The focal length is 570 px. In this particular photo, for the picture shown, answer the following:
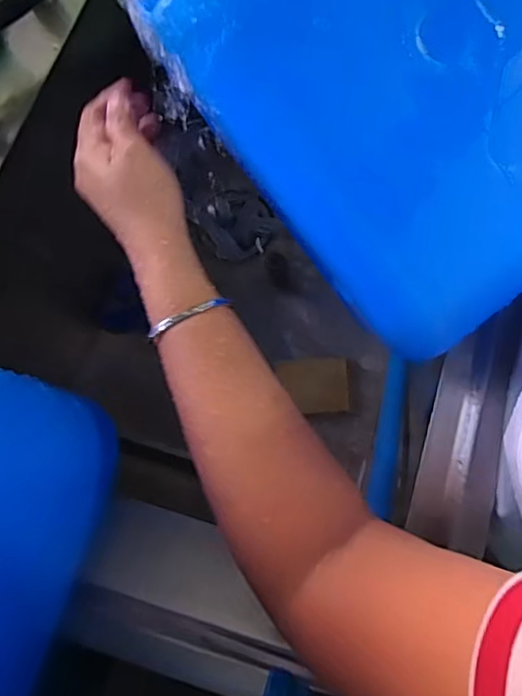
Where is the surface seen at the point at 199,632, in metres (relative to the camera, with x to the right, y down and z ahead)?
(-0.041, 0.200, 0.470)

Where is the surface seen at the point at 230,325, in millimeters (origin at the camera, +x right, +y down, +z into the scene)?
(-17, -18, 363)

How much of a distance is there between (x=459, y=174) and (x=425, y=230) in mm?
39

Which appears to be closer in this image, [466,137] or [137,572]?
[466,137]

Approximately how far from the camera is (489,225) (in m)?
0.32

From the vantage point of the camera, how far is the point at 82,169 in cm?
37.4

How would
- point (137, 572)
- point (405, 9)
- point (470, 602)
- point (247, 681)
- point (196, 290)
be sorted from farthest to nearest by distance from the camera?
point (137, 572), point (247, 681), point (196, 290), point (405, 9), point (470, 602)

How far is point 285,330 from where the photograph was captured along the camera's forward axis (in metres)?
0.84

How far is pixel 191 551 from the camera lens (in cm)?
52.6

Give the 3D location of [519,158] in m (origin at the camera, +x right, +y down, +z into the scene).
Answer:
(0.155, -0.114, 0.313)

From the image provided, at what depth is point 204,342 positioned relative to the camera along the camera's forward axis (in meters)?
0.35

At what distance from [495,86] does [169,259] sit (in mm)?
221

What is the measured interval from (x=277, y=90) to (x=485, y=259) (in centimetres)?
15.9

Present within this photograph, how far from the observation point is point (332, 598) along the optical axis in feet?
0.97

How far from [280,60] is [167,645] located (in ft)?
1.35

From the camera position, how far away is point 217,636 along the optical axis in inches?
18.45

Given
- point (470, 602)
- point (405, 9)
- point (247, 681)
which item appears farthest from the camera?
point (247, 681)

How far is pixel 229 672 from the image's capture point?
17.90 inches

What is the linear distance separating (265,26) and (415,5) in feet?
0.29

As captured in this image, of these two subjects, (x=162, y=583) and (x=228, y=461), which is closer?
(x=228, y=461)

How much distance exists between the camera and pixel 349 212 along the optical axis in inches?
12.71

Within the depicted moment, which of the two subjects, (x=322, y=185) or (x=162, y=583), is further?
(x=162, y=583)

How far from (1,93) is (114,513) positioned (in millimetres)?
415
